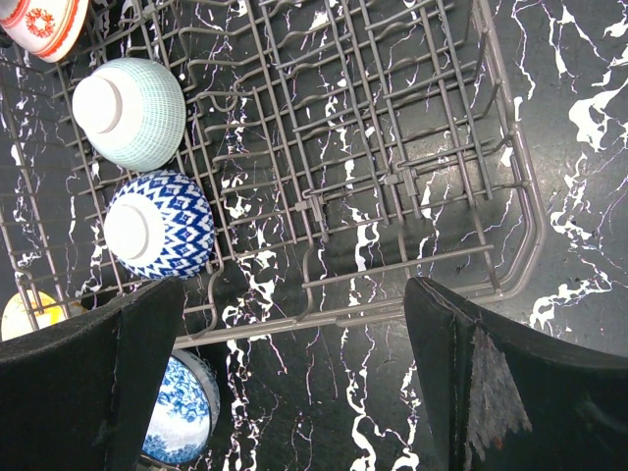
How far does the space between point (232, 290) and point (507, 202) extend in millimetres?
269

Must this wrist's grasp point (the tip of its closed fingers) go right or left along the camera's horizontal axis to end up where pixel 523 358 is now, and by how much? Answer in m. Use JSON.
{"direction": "right", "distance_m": 0.047}

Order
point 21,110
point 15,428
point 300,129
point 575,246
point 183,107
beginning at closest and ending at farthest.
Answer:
point 15,428 → point 575,246 → point 300,129 → point 183,107 → point 21,110

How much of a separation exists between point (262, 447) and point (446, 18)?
44.1cm

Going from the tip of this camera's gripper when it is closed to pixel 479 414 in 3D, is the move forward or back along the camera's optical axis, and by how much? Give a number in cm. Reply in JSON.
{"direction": "back", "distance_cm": 6.1}

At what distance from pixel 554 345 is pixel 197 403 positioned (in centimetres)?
41.2

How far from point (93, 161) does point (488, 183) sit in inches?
16.32

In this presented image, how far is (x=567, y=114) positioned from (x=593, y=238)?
0.313ft

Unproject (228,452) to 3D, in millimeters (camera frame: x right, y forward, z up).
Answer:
(-96, 426, -238)

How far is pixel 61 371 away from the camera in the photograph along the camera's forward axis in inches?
2.91

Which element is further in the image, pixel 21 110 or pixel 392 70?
pixel 21 110

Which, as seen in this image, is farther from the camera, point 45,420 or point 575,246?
point 575,246

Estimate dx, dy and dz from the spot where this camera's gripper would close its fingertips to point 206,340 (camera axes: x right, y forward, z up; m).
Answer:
(-0.081, 0.166, -0.066)

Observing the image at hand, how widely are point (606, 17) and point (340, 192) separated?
0.753 ft

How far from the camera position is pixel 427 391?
125 mm

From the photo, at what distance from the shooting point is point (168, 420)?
0.416 metres

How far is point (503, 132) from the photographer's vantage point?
0.968ft

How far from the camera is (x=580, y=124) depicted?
282mm

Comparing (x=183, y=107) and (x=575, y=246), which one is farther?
(x=183, y=107)

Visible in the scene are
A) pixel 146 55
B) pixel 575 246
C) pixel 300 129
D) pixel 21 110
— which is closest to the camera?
pixel 575 246

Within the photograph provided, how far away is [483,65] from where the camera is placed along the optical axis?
0.299 metres

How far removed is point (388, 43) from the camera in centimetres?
32.0

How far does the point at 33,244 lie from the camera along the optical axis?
48.9 cm

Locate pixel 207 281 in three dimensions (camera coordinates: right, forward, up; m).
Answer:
(-0.113, 0.407, -0.044)

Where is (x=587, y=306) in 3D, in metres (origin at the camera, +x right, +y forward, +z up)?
(0.210, 0.295, -0.052)

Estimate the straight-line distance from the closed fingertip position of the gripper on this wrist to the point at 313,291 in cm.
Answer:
22.3

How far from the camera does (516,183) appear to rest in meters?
0.284
